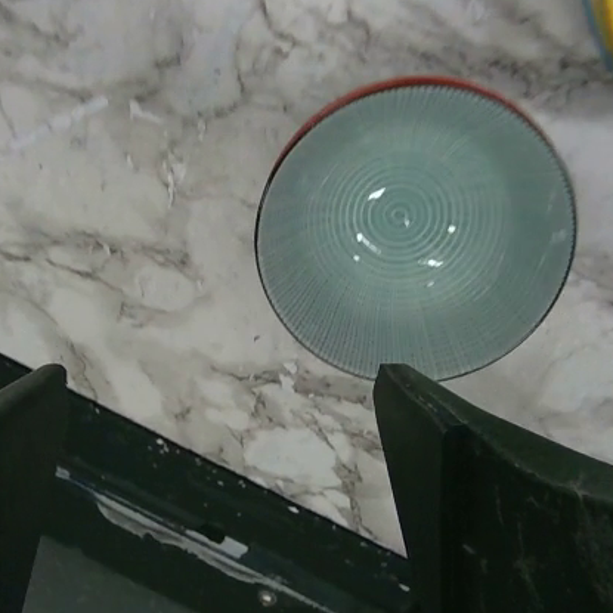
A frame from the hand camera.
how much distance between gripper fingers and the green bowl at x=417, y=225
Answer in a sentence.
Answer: The Euclidean distance from the gripper fingertips to the green bowl at x=417, y=225 is 14.0 centimeters.
